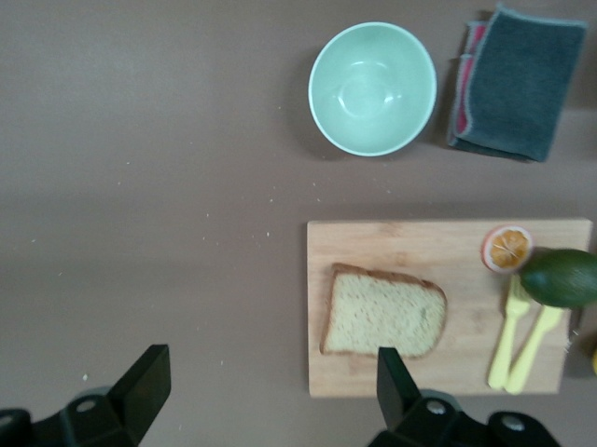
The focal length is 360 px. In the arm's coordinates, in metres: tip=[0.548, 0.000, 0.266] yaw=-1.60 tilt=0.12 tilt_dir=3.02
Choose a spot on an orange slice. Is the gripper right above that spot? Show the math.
Orange slice: pixel (506, 247)
Where the gripper would land: (291, 223)
Offset right in the image: about 0.249 m
Offset up in the image: about -0.028 m
Image right, in the arm's axes = (cos(yaw), sin(yaw)) = (cos(-1.60), sin(-1.60)) = (-0.029, -1.000)
Image up, in the arm's axes = (-sin(yaw), cos(yaw)) = (1.000, -0.029)
Move = offset right * image right + offset up * image up = 0.249 * (-0.029, -1.000) + (-0.028) * (1.000, -0.029) = (-0.035, -0.248) m
Target = tip + move = (0.548, 0.000) + (-0.035, -0.248) = (0.513, -0.248) m
Distance to move = sqrt((-0.035)^2 + (-0.248)^2) = 0.250 m
Lined up (within 0.02 m)? 0.250 >= 0.02, so no
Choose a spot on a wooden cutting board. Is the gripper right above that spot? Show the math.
Wooden cutting board: pixel (438, 251)
Where the gripper would land: (291, 223)
Offset right in the image: about 0.172 m
Offset up in the image: about -0.034 m
Image right, in the arm's axes = (cos(yaw), sin(yaw)) = (cos(-1.60), sin(-1.60)) = (-0.029, -1.000)
Image up, in the arm's axes = (-sin(yaw), cos(yaw)) = (1.000, -0.029)
Move = offset right * image right + offset up * image up = 0.172 * (-0.029, -1.000) + (-0.034) * (1.000, -0.029) = (-0.039, -0.171) m
Target = tip + move = (0.548, 0.000) + (-0.039, -0.171) = (0.509, -0.171) m
Distance to move = sqrt((-0.039)^2 + (-0.171)^2) = 0.175 m
Lined up (within 0.02 m)? 0.175 >= 0.02, so no
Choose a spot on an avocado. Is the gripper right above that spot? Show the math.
Avocado: pixel (558, 277)
Where the gripper would land: (291, 223)
Offset right in the image: about 0.277 m
Offset up in the image: about -0.046 m
Image right, in the arm's axes = (cos(yaw), sin(yaw)) = (cos(-1.60), sin(-1.60)) = (-0.029, -1.000)
Image up, in the arm's axes = (-sin(yaw), cos(yaw)) = (1.000, -0.029)
Move = offset right * image right + offset up * image up = 0.277 * (-0.029, -1.000) + (-0.046) * (1.000, -0.029) = (-0.054, -0.276) m
Target = tip + move = (0.548, 0.000) + (-0.054, -0.276) = (0.494, -0.276) m
Distance to move = sqrt((-0.054)^2 + (-0.276)^2) = 0.281 m
Lined up (within 0.02 m)? 0.281 >= 0.02, so no
